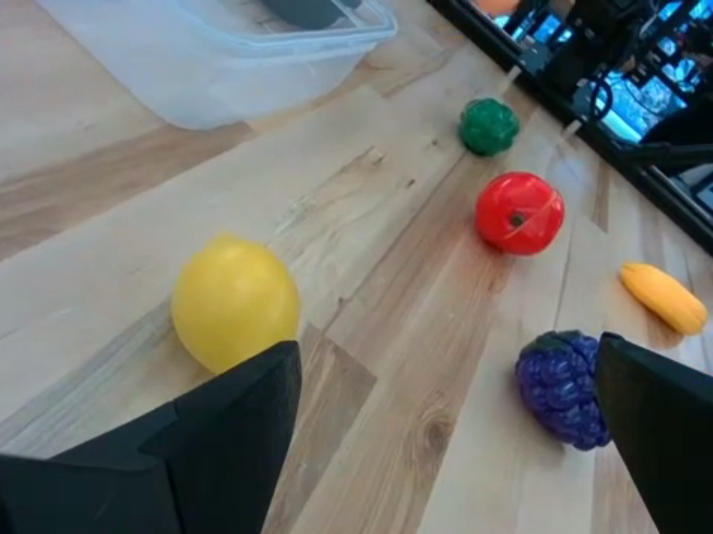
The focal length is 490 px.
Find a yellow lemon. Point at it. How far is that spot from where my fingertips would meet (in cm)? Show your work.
Where the fingertips would meet: pixel (444, 360), depth ≈ 11.0 cm
Yellow lemon: pixel (236, 305), depth ≈ 15.7 cm
Forward = object depth - fingertip depth = 15.7 - 11.0 = 4.7 cm
Right of the fingertips ≈ -6.3 cm
Down from the fingertips ≈ -0.9 cm
Straight-line distance = √(forward² + right² + down²) = √(4.7² + (-6.3)² + (-0.9)²) = 7.9 cm
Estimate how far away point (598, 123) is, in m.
0.670
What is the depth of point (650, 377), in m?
0.084
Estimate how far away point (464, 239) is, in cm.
33.6
